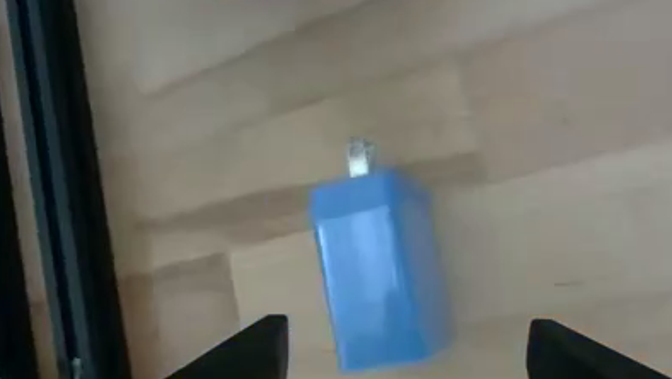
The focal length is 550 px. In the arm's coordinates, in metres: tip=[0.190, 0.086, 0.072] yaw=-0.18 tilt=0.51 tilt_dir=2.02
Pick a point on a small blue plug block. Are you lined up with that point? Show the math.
Small blue plug block: at (379, 267)
Going straight down, the gripper lands at: (462, 312)
Offset right in the image ≈ -0.017 m
Offset up in the image ≈ 0.015 m
Image right, in the arm's axes = (cos(yaw), sin(yaw)) = (cos(-0.18), sin(-0.18)) = (0.984, -0.179)
Image up, in the arm's axes = (-sin(yaw), cos(yaw)) = (0.179, 0.984)
Move = offset right × image right + offset up × image up = -0.017 × (0.984, -0.179) + 0.015 × (0.179, 0.984) = (-0.014, 0.018) m
Target = tip + move = (0.190, 0.086) + (-0.014, 0.018) = (0.176, 0.104) m
Length of the move = √((-0.014)² + 0.018²) = 0.023 m
Lined up (within 0.02 m)? 0.023 ≥ 0.02, so no
